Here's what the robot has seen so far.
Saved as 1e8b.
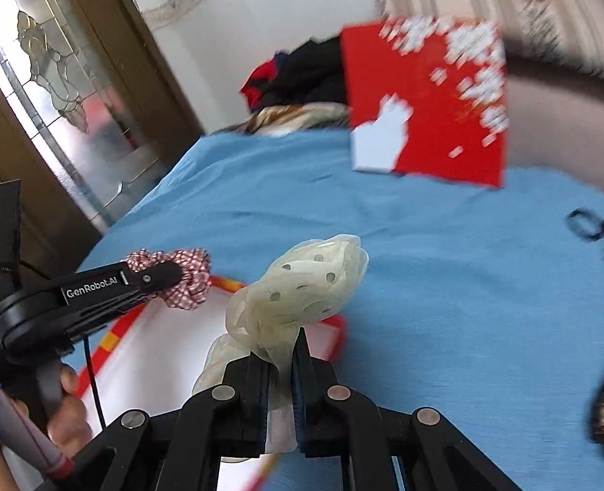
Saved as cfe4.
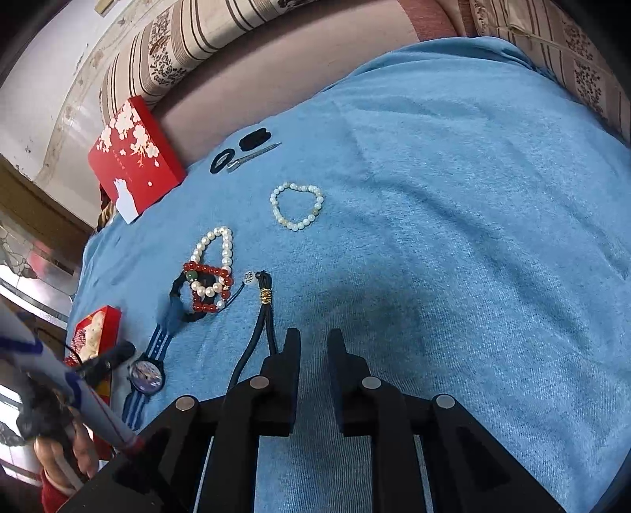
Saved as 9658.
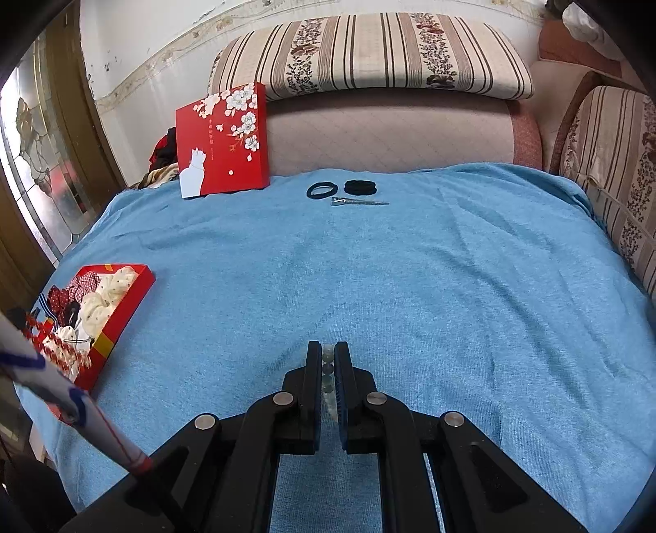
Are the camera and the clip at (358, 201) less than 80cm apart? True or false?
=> True
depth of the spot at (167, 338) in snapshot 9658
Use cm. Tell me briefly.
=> Roughly 23.9cm from the viewpoint.
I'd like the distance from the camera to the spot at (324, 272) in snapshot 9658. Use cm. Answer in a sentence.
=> I'd estimate 27.2cm.
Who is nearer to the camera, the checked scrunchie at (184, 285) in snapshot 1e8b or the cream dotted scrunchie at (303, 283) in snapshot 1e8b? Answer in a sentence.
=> The cream dotted scrunchie is closer to the camera.
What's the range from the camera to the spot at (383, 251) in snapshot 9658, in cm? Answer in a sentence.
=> The spot at (383, 251) in snapshot 9658 sits about 28.3cm away.
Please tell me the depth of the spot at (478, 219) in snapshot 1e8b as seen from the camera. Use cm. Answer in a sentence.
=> It's 30.6cm away.
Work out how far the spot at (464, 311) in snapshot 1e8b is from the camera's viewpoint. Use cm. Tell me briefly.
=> 23.2cm, roughly.
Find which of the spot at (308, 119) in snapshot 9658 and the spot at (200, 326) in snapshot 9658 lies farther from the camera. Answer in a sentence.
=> The farther one is the spot at (308, 119) in snapshot 9658.
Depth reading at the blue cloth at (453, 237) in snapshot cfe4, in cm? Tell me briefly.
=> 12.8cm or so.
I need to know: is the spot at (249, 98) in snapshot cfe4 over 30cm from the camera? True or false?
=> True
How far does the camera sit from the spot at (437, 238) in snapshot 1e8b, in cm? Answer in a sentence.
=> It's about 30.2cm away.
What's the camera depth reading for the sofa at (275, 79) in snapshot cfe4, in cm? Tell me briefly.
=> About 34.4cm from the camera.
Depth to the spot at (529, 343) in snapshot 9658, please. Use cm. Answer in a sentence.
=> I'd estimate 16.5cm.
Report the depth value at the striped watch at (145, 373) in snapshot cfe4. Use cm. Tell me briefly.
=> Estimated at 18.6cm.
